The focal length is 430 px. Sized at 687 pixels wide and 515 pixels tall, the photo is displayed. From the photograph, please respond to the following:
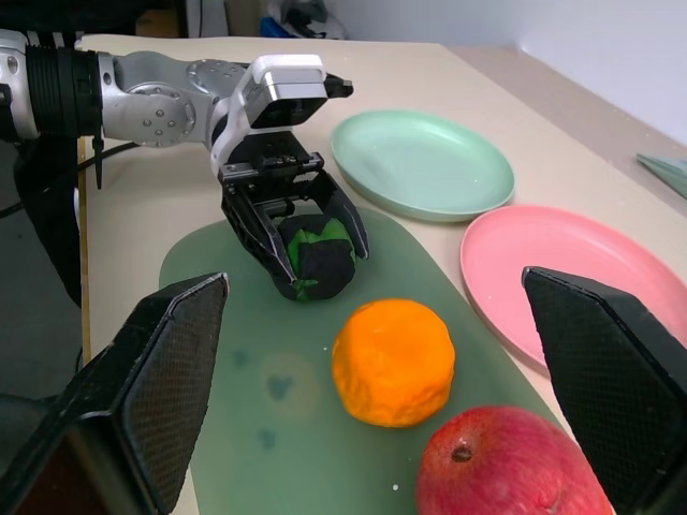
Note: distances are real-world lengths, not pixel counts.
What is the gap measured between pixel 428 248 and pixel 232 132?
7.34 inches

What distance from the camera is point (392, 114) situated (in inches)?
19.77

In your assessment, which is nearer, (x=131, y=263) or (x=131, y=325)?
(x=131, y=325)

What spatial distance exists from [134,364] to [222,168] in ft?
0.759

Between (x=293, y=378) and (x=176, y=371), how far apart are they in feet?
0.647

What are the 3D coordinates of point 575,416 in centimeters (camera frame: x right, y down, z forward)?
(4.5, 3.1, 8.0)

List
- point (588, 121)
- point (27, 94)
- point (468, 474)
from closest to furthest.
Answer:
point (468, 474) < point (27, 94) < point (588, 121)

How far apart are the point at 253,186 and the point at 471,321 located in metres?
0.183

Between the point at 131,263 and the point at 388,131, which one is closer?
the point at 131,263

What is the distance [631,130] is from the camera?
2.055 feet

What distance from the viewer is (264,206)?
0.977 feet

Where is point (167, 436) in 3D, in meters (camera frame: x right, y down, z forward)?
(-0.027, 0.029, 0.067)

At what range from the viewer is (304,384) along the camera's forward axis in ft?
0.846

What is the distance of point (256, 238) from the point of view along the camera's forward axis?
265mm

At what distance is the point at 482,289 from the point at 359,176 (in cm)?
16.5

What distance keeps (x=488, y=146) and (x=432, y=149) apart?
0.062 metres

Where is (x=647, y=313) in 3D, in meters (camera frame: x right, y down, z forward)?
(0.051, 0.010, 0.069)

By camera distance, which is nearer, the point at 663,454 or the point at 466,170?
the point at 663,454

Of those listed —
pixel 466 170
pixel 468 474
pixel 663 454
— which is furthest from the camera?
pixel 466 170

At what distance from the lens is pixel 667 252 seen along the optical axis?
41.1 cm

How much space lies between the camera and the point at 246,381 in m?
0.254

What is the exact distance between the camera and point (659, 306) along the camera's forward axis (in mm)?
338

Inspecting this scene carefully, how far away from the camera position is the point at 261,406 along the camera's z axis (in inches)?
9.66
